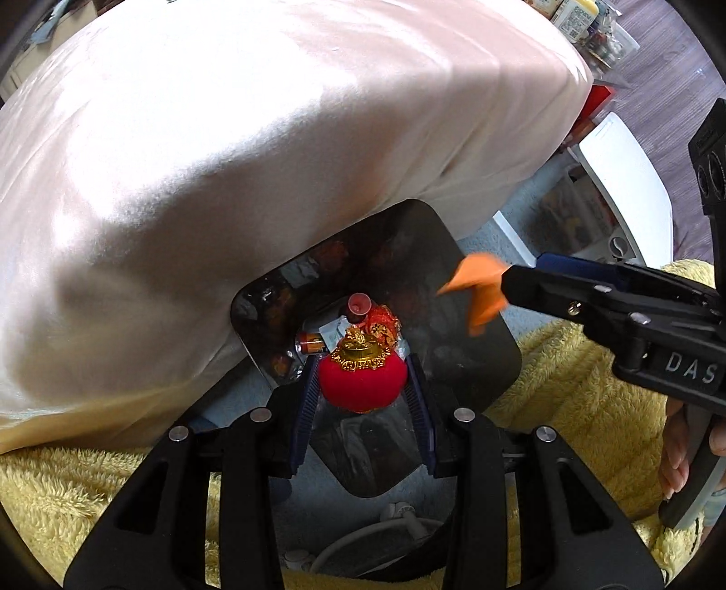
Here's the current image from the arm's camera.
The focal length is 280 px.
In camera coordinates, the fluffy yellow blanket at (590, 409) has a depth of 6.5 in.
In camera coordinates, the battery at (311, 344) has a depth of 7.6 in.
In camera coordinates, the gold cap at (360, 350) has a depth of 4.1 in.
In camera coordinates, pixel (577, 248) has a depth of 19.7 in.
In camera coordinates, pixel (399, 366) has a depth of 4.2 in.
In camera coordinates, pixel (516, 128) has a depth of 5.8 in.
